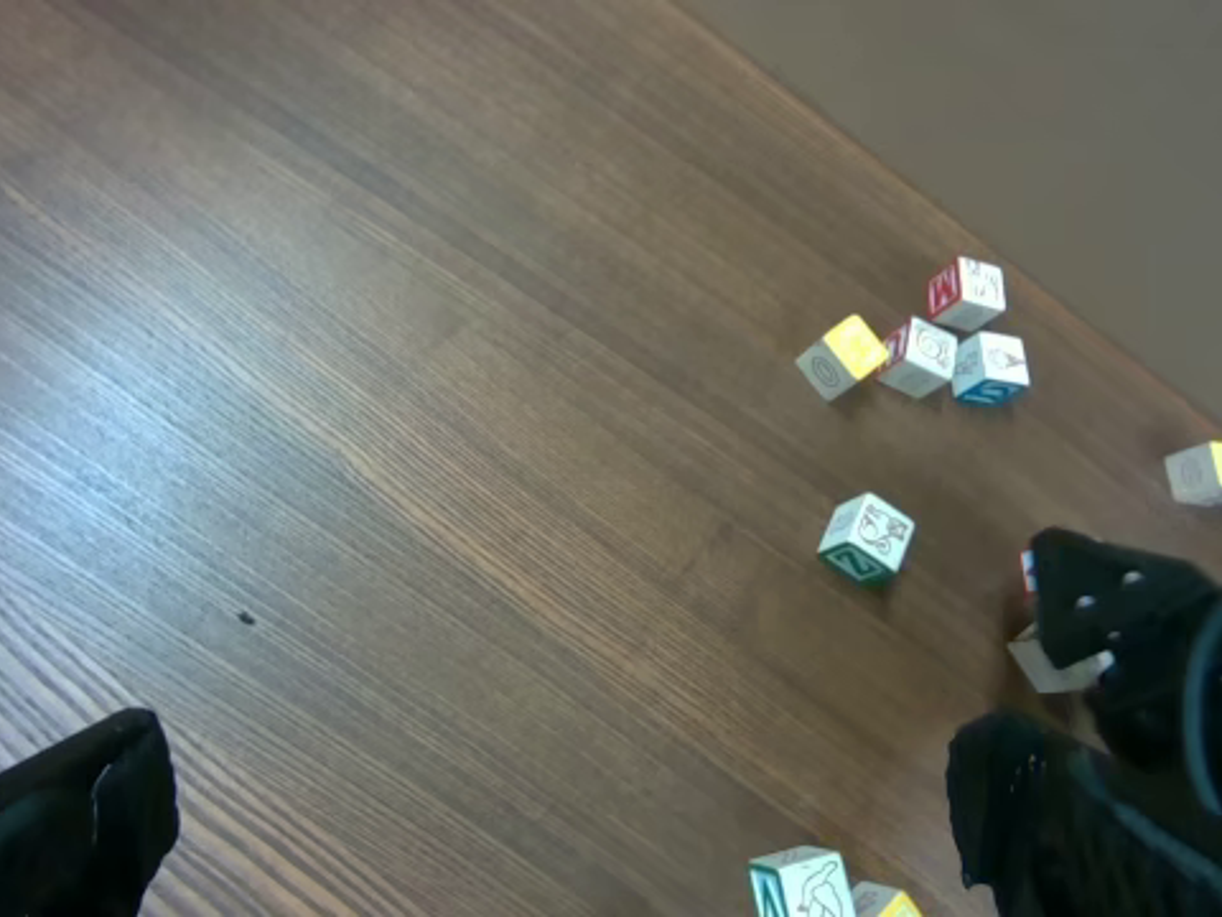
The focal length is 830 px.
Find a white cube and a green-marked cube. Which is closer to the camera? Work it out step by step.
White cube: at (798, 877), depth ≈ 33.6 cm
Green-marked cube: at (871, 531), depth ≈ 40.3 cm
Depths: 33.6 < 40.3
Closer: white cube
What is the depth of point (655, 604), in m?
0.392
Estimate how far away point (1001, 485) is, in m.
0.474
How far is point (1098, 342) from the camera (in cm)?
53.8
